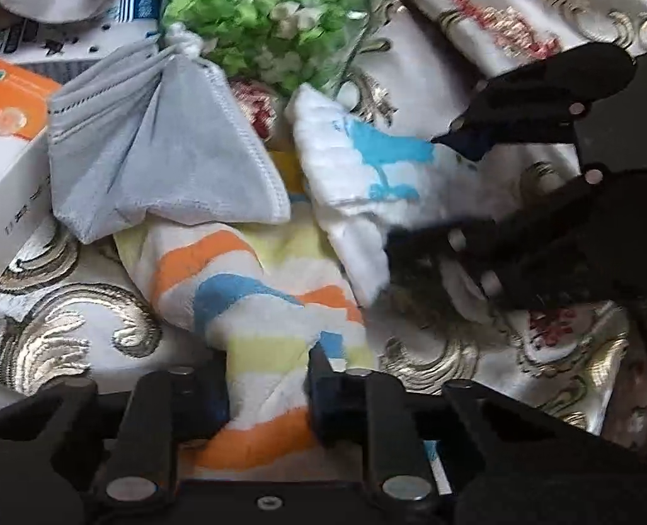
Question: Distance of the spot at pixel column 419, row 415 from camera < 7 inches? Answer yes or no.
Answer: Yes

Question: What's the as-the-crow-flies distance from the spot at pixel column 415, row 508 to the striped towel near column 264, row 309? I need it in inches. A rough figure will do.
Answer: About 3 inches

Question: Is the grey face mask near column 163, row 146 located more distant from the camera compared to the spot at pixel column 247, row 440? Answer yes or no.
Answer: Yes

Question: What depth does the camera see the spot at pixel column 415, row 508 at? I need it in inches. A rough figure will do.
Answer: About 2 inches

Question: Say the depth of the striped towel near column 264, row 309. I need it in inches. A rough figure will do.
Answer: About 5 inches

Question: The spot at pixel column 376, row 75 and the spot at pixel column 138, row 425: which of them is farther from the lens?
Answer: The spot at pixel column 376, row 75

